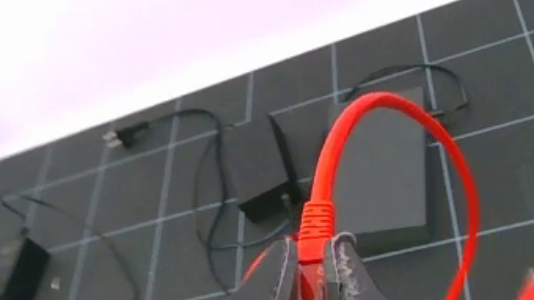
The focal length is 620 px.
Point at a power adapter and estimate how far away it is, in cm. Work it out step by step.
Position in the image: (264, 181)
Edges: (231, 179), (289, 160)
Size in the image = sqrt((289 - 231)**2 + (179 - 160)**2) = 61 px
True size ~ 6.3 cm
Depth = focal length * true size / size in the image = 620 * 6.3 / 61 = 64.0 cm
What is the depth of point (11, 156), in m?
0.872
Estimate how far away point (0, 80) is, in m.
0.778
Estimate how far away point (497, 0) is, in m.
0.660
